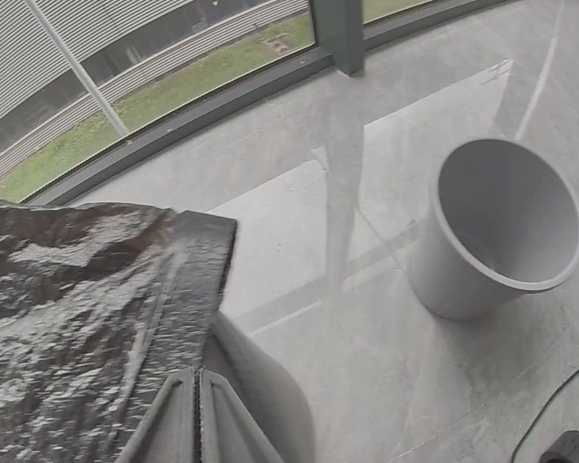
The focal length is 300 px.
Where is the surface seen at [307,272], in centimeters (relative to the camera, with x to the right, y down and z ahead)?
(3.7, 8.0, 61.0)

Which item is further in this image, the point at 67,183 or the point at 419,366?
the point at 67,183

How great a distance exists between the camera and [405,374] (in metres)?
0.504

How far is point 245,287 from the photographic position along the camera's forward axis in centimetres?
60.5

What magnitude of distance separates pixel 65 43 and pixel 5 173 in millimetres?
431

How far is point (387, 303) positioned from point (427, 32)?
3.137 ft

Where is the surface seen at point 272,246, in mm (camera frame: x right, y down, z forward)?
(-36, 31, 644)

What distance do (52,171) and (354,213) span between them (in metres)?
0.830

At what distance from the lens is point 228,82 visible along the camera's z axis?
0.817 metres

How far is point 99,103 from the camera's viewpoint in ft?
2.097

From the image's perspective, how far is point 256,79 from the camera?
82.6 centimetres

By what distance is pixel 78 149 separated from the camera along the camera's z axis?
69.4 centimetres

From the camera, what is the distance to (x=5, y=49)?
40.4 cm

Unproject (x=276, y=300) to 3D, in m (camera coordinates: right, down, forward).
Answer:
(-0.023, 0.133, 0.587)

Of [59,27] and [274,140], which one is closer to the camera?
[59,27]

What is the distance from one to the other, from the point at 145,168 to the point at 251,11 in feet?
1.752

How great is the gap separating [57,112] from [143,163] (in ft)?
0.945

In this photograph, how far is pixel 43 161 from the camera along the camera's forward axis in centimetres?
65.2

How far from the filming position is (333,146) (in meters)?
0.760

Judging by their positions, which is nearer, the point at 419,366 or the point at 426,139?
the point at 419,366

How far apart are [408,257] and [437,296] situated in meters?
0.127
